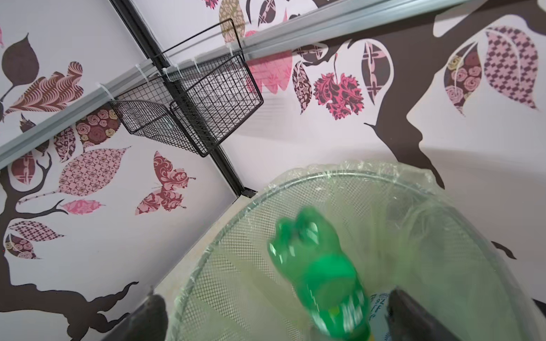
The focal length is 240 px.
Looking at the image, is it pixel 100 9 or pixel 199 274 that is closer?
pixel 199 274

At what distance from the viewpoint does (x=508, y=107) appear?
247 mm

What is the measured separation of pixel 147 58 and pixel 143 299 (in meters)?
0.642

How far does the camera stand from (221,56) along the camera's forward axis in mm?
414

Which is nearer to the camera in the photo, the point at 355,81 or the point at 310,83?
the point at 355,81

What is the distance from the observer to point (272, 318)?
1.057 ft

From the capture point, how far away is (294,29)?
0.295 metres

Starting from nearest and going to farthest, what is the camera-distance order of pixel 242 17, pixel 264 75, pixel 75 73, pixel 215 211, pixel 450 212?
1. pixel 450 212
2. pixel 242 17
3. pixel 264 75
4. pixel 75 73
5. pixel 215 211

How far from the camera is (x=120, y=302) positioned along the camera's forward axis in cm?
67.4

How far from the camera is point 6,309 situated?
1.715 ft

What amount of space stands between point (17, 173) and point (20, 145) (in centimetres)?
6.3

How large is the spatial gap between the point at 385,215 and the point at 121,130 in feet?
2.087

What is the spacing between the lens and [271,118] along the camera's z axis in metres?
0.512

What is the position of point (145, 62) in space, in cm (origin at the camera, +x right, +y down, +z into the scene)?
(-31.8, -25.4, 59.4)

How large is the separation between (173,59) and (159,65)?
2.06 inches

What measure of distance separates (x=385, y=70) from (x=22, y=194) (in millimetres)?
727

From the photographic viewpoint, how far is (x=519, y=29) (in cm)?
20.5

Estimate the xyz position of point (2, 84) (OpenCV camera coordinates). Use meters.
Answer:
(-0.523, -0.157, 0.462)

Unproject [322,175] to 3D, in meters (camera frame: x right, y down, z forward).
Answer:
(0.058, 0.005, 0.278)

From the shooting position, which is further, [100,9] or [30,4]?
[100,9]

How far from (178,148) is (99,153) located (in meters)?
0.192

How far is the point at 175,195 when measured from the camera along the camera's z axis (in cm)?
73.2

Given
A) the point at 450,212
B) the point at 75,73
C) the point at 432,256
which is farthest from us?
the point at 75,73
